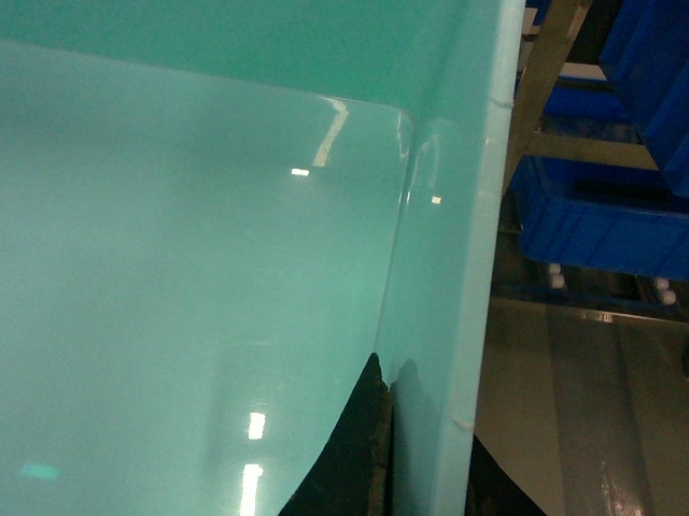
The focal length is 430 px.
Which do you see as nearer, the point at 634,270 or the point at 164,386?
the point at 164,386

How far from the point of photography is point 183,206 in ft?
0.55

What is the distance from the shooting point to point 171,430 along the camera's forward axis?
5.98 inches

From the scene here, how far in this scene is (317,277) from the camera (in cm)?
16.2

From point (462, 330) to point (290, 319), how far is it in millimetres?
99

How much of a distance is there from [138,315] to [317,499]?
0.12 m

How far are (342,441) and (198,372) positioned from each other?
10.1 cm

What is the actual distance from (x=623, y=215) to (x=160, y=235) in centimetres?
82.0

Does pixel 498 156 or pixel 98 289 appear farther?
pixel 98 289

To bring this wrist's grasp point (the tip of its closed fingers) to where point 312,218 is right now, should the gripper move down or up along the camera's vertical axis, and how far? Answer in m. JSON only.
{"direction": "up", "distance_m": 0.041}

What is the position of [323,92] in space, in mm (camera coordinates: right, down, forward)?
(-11, -69, 172)

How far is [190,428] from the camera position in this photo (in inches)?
5.98

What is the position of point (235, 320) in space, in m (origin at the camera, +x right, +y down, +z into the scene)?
(-0.043, 0.020, 0.159)

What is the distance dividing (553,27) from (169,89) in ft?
1.14

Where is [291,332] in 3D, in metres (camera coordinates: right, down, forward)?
(-0.022, 0.024, 0.158)

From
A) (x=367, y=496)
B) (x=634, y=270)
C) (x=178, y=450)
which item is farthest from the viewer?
(x=634, y=270)

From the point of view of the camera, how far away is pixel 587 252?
817mm

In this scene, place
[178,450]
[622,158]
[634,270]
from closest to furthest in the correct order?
[178,450]
[622,158]
[634,270]

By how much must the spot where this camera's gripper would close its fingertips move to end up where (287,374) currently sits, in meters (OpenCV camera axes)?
(-0.032, 0.016, 0.054)

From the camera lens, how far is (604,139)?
0.51 metres

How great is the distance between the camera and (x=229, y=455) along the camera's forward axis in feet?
0.49

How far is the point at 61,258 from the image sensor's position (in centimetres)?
16.3

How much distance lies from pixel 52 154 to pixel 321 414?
146 millimetres

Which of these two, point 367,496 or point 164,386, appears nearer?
point 367,496

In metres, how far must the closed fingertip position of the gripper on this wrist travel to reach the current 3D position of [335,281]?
0.07

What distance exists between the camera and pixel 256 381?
155 millimetres

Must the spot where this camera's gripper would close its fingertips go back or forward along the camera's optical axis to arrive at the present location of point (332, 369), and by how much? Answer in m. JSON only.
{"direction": "forward", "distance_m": 0.055}
